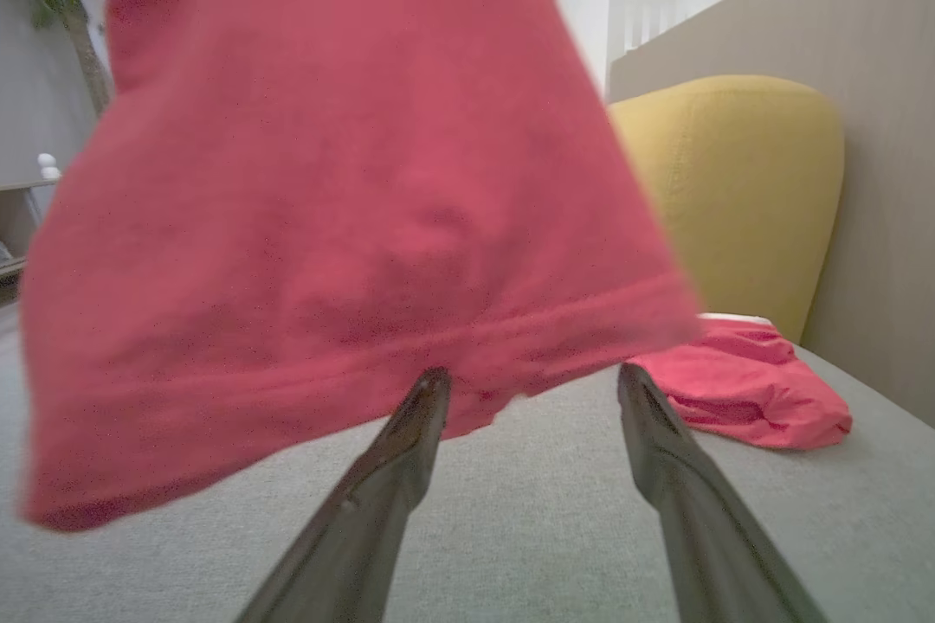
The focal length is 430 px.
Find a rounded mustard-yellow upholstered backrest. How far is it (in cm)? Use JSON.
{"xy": [732, 137], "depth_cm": 57.2}
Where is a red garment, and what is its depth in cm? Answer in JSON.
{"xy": [748, 394], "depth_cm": 30.8}
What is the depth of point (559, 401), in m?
0.35
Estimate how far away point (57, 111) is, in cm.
230.5
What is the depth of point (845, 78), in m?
0.63
